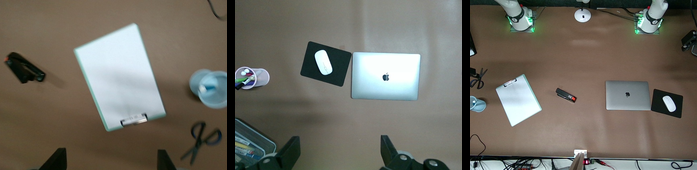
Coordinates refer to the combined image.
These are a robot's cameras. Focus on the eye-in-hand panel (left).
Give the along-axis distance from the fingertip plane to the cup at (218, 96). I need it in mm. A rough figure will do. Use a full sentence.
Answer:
The axial distance from the jaws to the cup at (218, 96) is 273 millimeters.
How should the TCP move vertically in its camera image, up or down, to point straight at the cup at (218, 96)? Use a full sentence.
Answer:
In image space, the end effector points at the cup at (218, 96) after moving up.
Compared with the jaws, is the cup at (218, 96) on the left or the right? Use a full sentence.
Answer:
Horizontally, the cup at (218, 96) is offset from the gripper to the right.
